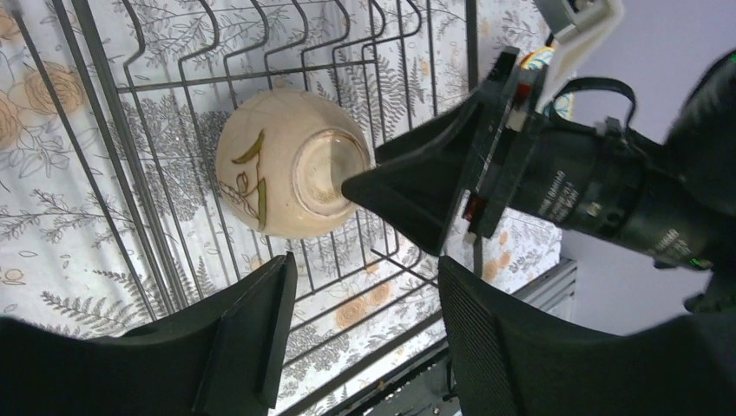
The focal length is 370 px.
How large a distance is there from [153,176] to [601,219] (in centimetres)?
28.5

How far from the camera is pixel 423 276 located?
0.473m

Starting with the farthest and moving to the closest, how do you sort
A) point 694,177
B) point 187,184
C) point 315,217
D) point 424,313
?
point 424,313 > point 187,184 > point 315,217 > point 694,177

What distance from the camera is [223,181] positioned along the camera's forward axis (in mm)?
260

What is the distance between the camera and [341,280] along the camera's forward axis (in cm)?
39.0

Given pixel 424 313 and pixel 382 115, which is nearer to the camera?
pixel 382 115

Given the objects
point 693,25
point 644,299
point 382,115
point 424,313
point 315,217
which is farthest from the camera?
point 644,299

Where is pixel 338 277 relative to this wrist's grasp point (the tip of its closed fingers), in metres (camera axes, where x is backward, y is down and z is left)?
(-0.238, 0.049, 0.030)

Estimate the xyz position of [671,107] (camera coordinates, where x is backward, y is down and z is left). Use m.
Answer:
(-0.589, -0.166, -0.481)

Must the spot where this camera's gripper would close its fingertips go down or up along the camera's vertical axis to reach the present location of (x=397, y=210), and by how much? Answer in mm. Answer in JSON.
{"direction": "up", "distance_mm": 20}

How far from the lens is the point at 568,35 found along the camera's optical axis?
16.3 cm

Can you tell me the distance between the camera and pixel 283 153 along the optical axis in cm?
23.6

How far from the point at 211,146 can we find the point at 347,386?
0.305 m

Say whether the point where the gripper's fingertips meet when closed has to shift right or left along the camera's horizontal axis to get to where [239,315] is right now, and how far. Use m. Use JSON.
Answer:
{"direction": "left", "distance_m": 0.029}

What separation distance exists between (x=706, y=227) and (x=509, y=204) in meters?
0.089

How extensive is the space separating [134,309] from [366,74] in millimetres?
280

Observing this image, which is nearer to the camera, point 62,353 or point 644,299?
point 62,353

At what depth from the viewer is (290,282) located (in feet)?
0.467

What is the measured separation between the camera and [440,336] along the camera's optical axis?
1.719 ft

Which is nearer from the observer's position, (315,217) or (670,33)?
(315,217)

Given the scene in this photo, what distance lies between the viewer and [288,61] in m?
0.308

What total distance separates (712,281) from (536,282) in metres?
0.532

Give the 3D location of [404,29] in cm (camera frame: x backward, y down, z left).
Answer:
(-37.7, -18.6, -3.5)

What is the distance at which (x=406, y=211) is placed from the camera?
229mm

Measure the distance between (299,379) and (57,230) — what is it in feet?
0.825

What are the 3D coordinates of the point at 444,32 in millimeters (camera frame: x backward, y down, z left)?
(-413, -200, -83)

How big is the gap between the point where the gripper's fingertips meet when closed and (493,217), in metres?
0.092
